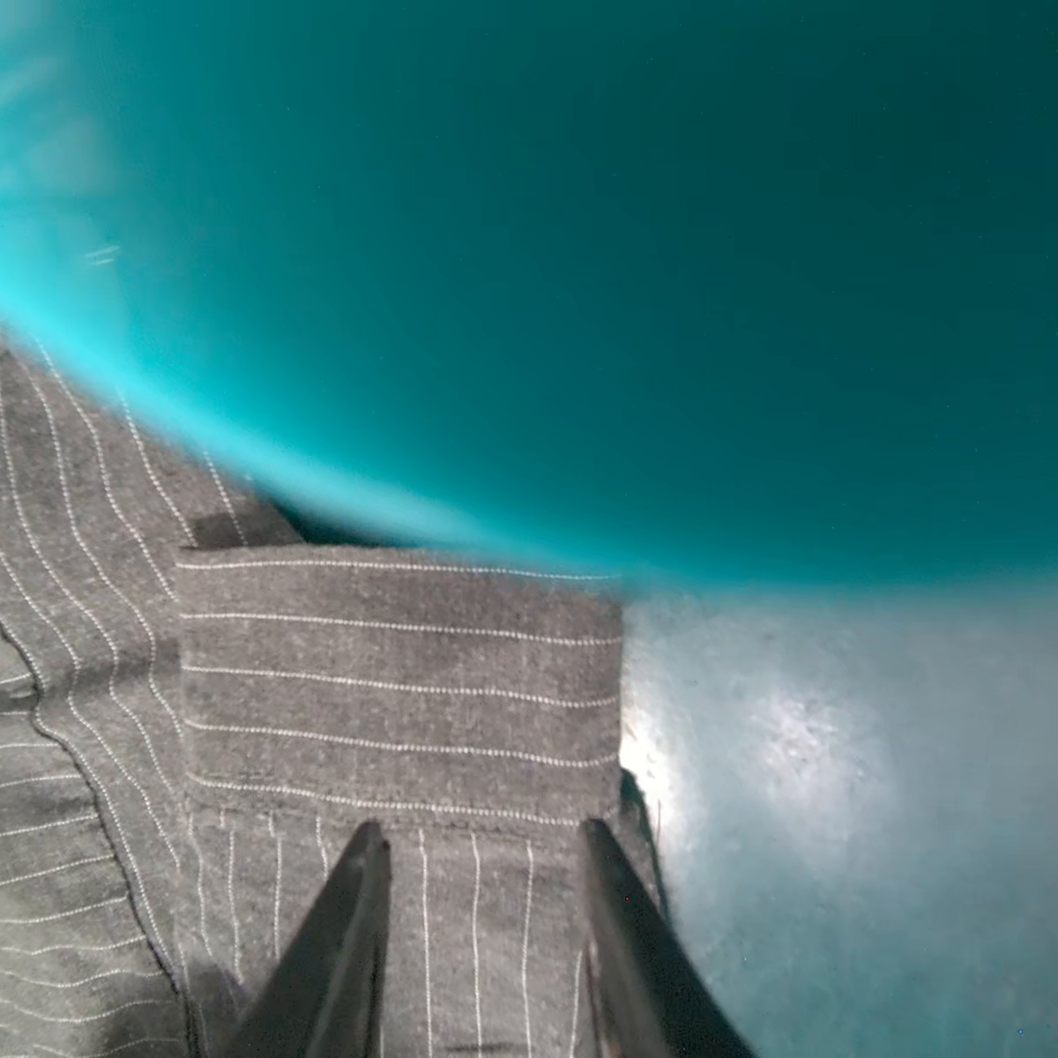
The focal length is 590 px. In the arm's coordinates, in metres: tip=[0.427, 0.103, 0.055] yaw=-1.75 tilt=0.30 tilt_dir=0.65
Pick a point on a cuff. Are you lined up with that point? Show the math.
Cuff: at (401, 676)
Spot straight below the gripper: (487, 733)
Error right in the picture ~ -0.019 m
Error up in the picture ~ 0.010 m
Picture right, in the arm's axes = (cos(yaw), sin(yaw)) = (cos(-1.75), sin(-1.75)) = (-0.178, -0.984)
Picture up, in the arm's axes = (-sin(yaw), cos(yaw)) = (0.984, -0.178)
Move = error right * picture right + error up * picture up = -0.019 * (-0.178, -0.984) + 0.010 * (0.984, -0.178) = (0.013, 0.017) m
Target = tip + move = (0.427, 0.103) + (0.013, 0.017) = (0.440, 0.120) m
Distance to move = sqrt(0.013**2 + 0.017**2) = 0.021 m
Lined up (within 0.02 m)? 0.021 >= 0.02, so no
